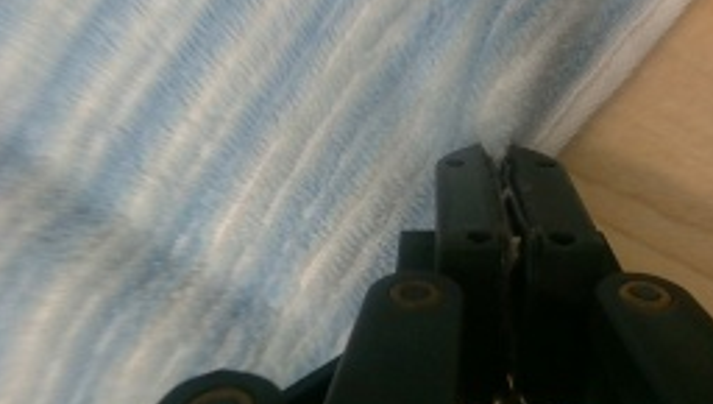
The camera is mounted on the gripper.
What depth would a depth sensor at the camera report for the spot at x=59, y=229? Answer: 114 mm.
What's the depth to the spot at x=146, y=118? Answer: 109 mm.
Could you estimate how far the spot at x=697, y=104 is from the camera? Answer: 113 mm.
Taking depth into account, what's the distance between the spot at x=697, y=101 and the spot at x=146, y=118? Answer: 104 mm.
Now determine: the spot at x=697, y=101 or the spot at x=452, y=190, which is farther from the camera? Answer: The spot at x=697, y=101.
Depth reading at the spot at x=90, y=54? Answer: 111 mm.
